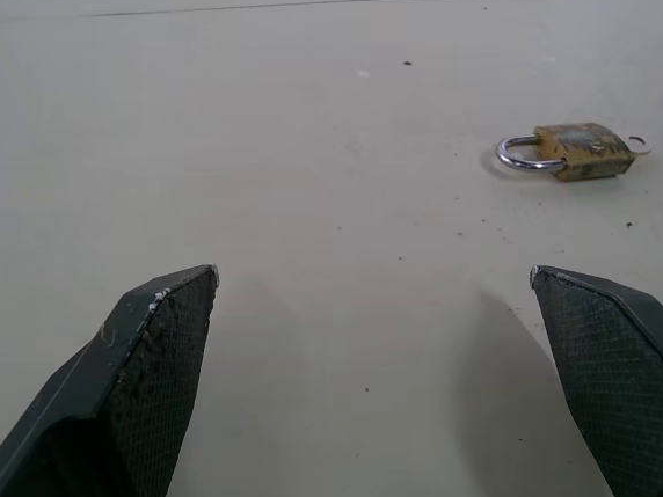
Query: does the surface at x=272, y=408 sit closer to the lens than the surface at x=566, y=182 does
Yes or no?
Result: yes
Query: Estimate how far from the lens the surface at x=633, y=261 is. Answer in a sentence.
Result: The scene depth at the surface at x=633, y=261 is 12.4 centimeters.
Query: quick check: the surface at x=164, y=280 or the surface at x=560, y=214 closer to cam? Answer in a sentence.
Result: Between the surface at x=164, y=280 and the surface at x=560, y=214, the one closer to the camera is the surface at x=164, y=280.
Query: the depth at the surface at x=475, y=407? Answer in a sentence.
Result: From the look of it, the surface at x=475, y=407 is 9.4 centimeters from the camera.
Query: distance camera the surface at x=442, y=367
Answer in a sentence.
Result: The z-distance from the camera to the surface at x=442, y=367 is 10.0 centimeters.
